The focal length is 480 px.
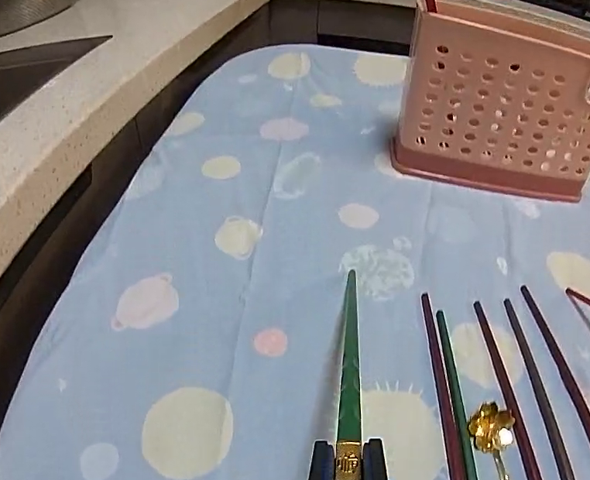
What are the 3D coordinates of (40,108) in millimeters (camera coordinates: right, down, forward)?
(-239, -133, 393)

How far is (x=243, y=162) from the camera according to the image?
0.403 meters

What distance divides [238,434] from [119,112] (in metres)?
0.319

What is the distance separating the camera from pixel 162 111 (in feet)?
1.670

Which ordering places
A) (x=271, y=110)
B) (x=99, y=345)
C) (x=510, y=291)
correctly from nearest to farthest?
(x=99, y=345) → (x=510, y=291) → (x=271, y=110)

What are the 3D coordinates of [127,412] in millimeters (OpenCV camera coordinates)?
(-94, 90, 237)

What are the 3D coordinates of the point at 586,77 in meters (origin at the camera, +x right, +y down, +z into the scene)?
(0.215, -0.137, 0.303)

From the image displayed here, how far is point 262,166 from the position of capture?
39.8 centimetres

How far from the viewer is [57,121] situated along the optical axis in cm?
36.5

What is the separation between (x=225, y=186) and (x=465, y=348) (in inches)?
8.64

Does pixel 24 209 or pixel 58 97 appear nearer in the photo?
pixel 24 209

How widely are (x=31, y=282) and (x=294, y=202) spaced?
21.0 centimetres

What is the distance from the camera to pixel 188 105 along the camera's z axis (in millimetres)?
497

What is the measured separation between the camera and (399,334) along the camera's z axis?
0.274m

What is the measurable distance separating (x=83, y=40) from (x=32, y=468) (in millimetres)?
524

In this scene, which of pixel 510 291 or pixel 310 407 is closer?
pixel 310 407

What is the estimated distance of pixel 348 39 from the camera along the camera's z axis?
0.870m

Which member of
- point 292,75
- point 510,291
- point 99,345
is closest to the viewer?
point 99,345

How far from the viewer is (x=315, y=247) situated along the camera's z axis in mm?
328

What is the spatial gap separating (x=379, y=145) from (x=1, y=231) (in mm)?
321

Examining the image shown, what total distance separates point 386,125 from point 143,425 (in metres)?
0.351

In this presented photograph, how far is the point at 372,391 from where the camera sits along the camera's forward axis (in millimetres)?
247
